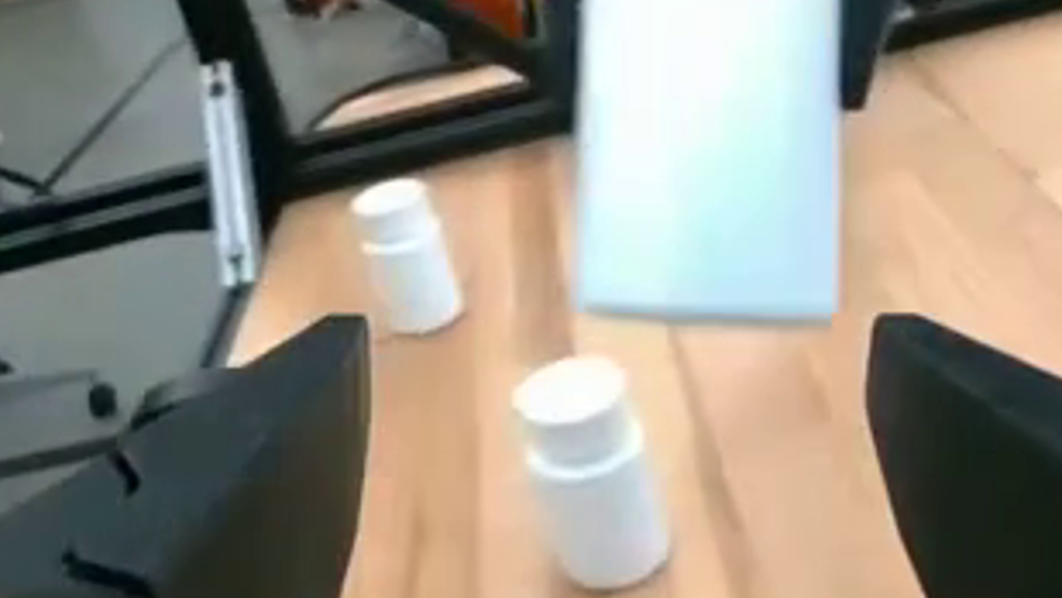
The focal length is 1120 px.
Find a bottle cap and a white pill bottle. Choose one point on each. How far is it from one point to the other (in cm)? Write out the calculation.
Bottle cap: pixel (575, 407), depth ≈ 34.9 cm
White pill bottle: pixel (713, 228), depth ≈ 15.0 cm
Gap across the image ≈ 6.8 cm
Depth gap = 34.9 - 15.0 = 19.9 cm
Total distance = √(gap across the image² + depth gap²) = √(6.8² + 19.9²) = 21.0 cm
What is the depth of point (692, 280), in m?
0.15
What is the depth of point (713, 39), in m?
0.15
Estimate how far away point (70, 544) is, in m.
0.06
